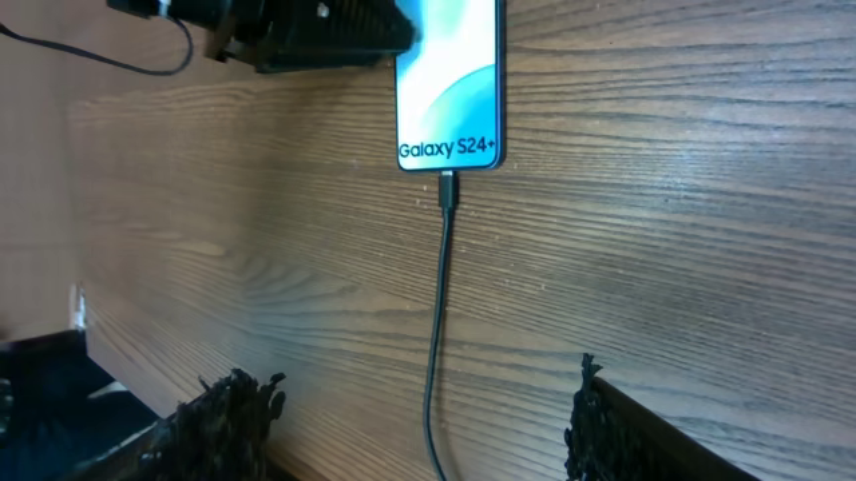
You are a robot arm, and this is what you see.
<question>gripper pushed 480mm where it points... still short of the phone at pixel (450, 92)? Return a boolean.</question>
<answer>False</answer>
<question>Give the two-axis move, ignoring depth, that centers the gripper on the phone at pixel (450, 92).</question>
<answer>Right 14mm; up 43mm.</answer>
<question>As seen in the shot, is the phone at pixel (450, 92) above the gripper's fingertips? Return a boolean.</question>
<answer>True.</answer>
